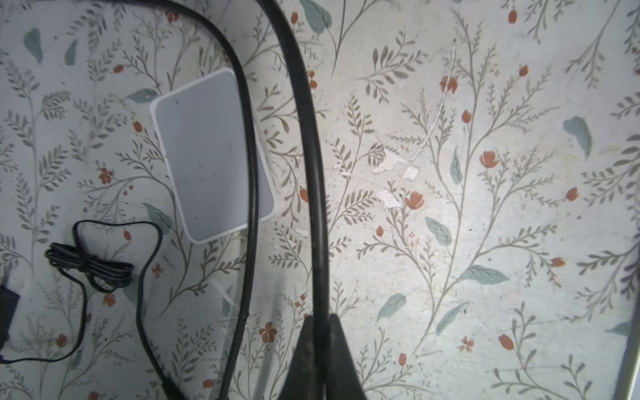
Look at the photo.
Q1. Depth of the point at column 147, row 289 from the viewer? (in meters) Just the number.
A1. 0.183

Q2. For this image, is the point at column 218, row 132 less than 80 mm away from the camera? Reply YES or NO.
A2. NO

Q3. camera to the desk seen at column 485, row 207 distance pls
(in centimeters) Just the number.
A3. 15.7

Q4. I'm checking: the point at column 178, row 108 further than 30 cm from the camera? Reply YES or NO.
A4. NO

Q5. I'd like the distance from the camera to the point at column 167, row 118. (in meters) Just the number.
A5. 0.160

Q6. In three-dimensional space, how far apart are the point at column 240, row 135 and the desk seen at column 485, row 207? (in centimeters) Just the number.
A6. 17.7

